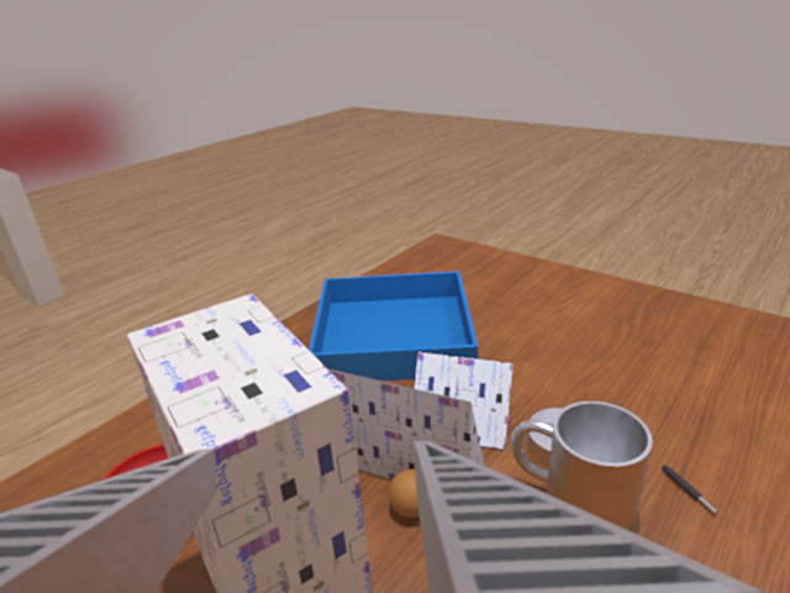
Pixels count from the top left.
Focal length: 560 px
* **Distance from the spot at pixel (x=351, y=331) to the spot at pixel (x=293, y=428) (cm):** 48
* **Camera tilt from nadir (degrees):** 61
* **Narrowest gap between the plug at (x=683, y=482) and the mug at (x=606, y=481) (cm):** 5
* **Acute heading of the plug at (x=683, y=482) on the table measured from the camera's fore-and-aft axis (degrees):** 20
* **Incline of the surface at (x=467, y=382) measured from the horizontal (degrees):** 55
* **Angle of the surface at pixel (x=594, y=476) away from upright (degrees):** 0
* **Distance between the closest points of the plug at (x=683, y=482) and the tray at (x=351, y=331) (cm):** 22
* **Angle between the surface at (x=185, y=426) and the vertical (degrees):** 90
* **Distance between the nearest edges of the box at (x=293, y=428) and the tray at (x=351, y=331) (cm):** 19
